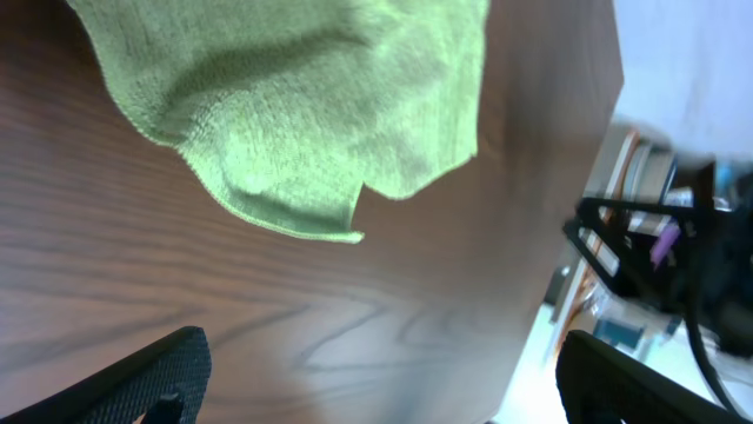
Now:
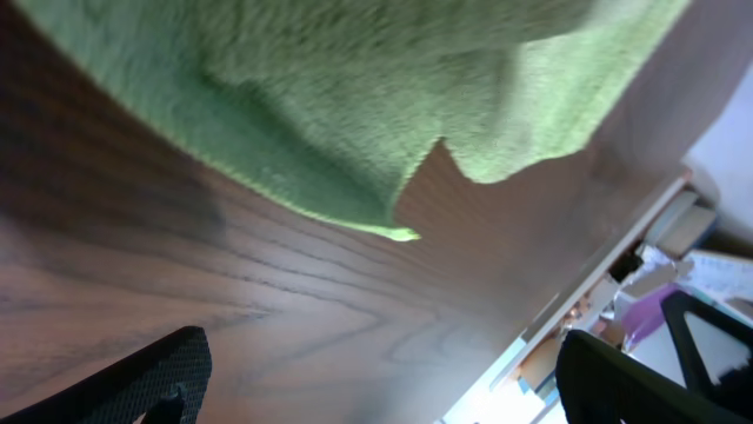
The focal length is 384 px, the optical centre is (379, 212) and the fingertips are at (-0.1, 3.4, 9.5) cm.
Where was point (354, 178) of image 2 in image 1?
[318, 219]
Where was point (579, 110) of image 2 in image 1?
[453, 135]
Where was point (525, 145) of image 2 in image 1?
[423, 167]
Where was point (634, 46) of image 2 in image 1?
[465, 91]
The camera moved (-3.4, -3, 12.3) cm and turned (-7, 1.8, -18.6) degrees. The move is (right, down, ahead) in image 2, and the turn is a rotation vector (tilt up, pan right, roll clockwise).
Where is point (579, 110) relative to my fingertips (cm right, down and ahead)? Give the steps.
Match in image 1: (453, 135)
Lens distortion: small
Corrected for the turn = (453, 135) rotated by (7, -1.8, 18.6) degrees = (471, 113)
Shift in x = 471 - 579 = -108 px
Pixels from centre = 471 - 379 = 92 px
Depth = (focal length * move right - pixels from centre * move ahead) / shift = (384 * (-3.4) - 92 * 12.3) / (-108) = (-1305.6 - 1131.6) / (-108) = -2437.2 / (-108) = 22.6 cm
Right of the camera ~ 11.9 cm
Down from the camera ~ -6.1 cm
Offset = (right, down, depth) - fingertips = (11.9, -6.1, 22.6) - (-0.1, 3.4, 9.5) = (12.0, -9.5, 13.1) cm
Between the fingers? no
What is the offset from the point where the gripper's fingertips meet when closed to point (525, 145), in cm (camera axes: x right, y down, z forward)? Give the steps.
Match in image 1: (423, 167)
Lens distortion: small
Corrected for the turn = (423, 167) rotated by (7, -1.8, 18.6) degrees = (432, 134)
Shift in x = 432 - 525 = -93 px
Pixels from centre = 432 - 379 = 53 px
Depth = (focal length * move right - pixels from centre * move ahead) / shift = (384 * (-3.4) - 53 * 12.3) / (-93) = (-1305.6 - 651.9) / (-93) = -1957.5 / (-93) = 21.0 cm
Right of the camera = (x - centre x) * depth / focal length = (525 - 379) * 21.0 / 384 = 8.0 cm
Down from the camera = (y - centre y) * depth / focal length = (145 - 212) * 21.0 / 384 = -3.7 cm
Offset = (right, down, depth) - fingertips = (8.0, -3.7, 21.0) - (-0.1, 3.4, 9.5) = (8.1, -7.1, 11.5) cm
Between the fingers? no
